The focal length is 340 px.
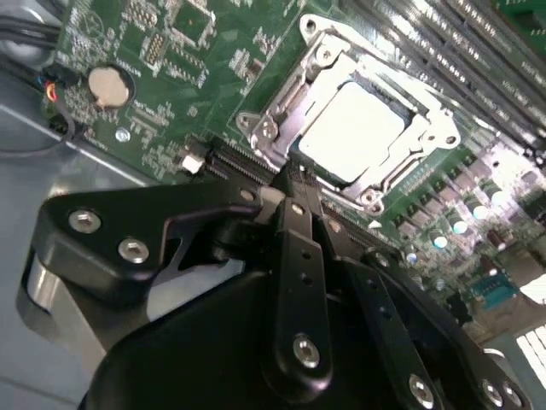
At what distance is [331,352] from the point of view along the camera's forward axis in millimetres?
65

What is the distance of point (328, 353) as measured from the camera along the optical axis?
64 millimetres

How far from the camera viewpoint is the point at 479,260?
22.5 cm

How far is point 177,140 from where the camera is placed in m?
0.189

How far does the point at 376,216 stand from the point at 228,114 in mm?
108

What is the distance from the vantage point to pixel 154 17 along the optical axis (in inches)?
6.07

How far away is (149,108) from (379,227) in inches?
5.99

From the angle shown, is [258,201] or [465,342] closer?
[465,342]

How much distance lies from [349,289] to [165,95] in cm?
13.8

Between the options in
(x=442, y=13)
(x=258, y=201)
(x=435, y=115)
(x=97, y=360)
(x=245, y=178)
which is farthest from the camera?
(x=245, y=178)

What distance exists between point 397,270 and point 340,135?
8.2 centimetres

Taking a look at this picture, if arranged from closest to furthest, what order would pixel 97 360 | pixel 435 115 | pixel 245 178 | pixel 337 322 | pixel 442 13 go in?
pixel 97 360
pixel 337 322
pixel 442 13
pixel 435 115
pixel 245 178

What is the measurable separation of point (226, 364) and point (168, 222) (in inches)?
1.45

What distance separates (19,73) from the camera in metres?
0.186

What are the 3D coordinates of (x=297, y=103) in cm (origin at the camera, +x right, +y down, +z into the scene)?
(1.3, -4.9, 16.6)

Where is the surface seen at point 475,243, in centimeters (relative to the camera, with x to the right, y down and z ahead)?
(13.2, 2.5, 21.6)

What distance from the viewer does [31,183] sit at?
0.520 ft

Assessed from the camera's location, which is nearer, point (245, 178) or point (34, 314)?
point (34, 314)

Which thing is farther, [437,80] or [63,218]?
[437,80]

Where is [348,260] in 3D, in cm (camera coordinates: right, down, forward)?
(2.3, 1.7, 10.2)

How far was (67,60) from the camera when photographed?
0.549 feet

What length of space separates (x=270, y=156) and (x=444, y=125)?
92 millimetres

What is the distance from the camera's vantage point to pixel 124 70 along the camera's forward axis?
0.168 meters
